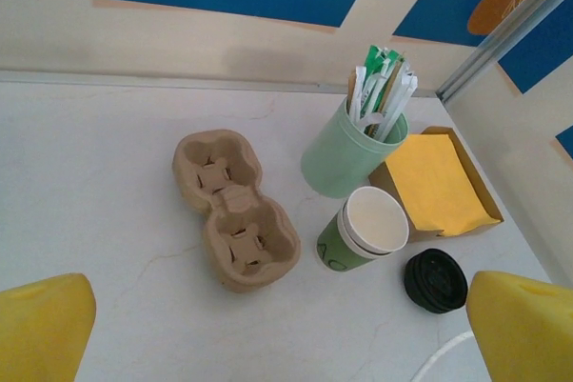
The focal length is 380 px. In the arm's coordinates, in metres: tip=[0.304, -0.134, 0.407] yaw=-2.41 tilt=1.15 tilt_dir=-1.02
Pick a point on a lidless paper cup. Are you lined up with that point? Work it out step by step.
Lidless paper cup: at (364, 230)
Where the gripper would land if it went straight down: below the picture
Error right in the picture ≈ 0.209 m
Error up in the picture ≈ 0.175 m
Picture right, in the arm's axes = (cos(yaw), sin(yaw)) = (cos(-2.41), sin(-2.41)) = (-0.744, -0.668)
Picture up, in the arm's axes = (-sin(yaw), cos(yaw)) = (0.668, -0.744)
Move = error right * picture right + error up * picture up = 0.209 * (-0.744, -0.668) + 0.175 * (0.668, -0.744) = (-0.039, -0.270) m
New position = tip + move = (0.304, -0.134) + (-0.039, -0.270) = (0.265, -0.404) m
Length of the move = sqrt((-0.039)^2 + (-0.270)^2) = 0.273 m
Lined up (within 0.02 m)? 0.273 >= 0.02, so no
